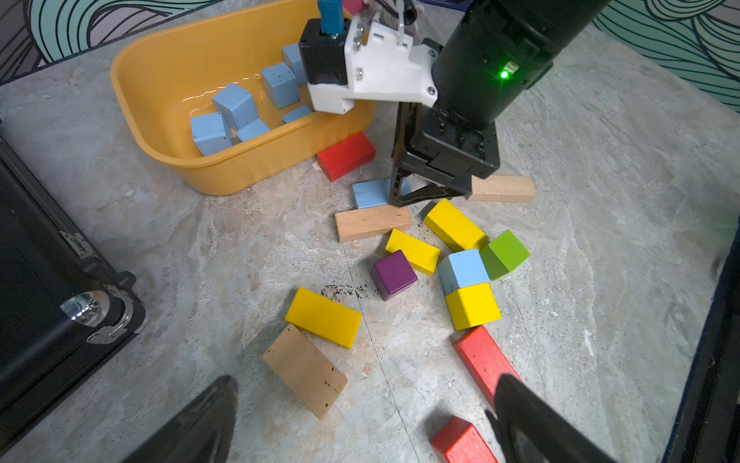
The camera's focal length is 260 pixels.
From where the fingers are now, what move reaches the red brick near x=353, y=151? Give all three directions. (Unit: centimetres) Reply in plain English.
Answer: Head 1.4 centimetres to the left, 3.6 centimetres up and 23.4 centimetres forward.
Does reaching the purple cube near x=394, y=275 mean moving the hand left or right? Reply in plain English.
Answer: Easy: right.
Along the hand's up/down axis, how far is the blue cube near x=212, y=132 from the gripper's pointing line? (Unit: centimetres) Reply in plain English.
Answer: 5.8 centimetres up relative to the gripper axis.
From the tips of the fingers, how far forward along the approach axis is the blue brick near x=461, y=269? (Unit: centimetres) Reply in plain English.
Answer: That'd be 13.0 centimetres.
Give the lateral move that would center the gripper on the blue brick near x=461, y=269. (Unit: centimetres) Reply in plain English.
Answer: Just about 8.5 centimetres to the right.
Work out how far left or right the blue cube near x=212, y=132 is from the claw. (Unit: centimetres) Reply in plain English.
Answer: 15.1 centimetres to the left, roughly.
Compute the distance along the gripper's forward axis from the finger tips to the blue cube near x=212, y=132. (Unit: centimetres) Reply in plain English.
Answer: About 21.0 centimetres along the axis.
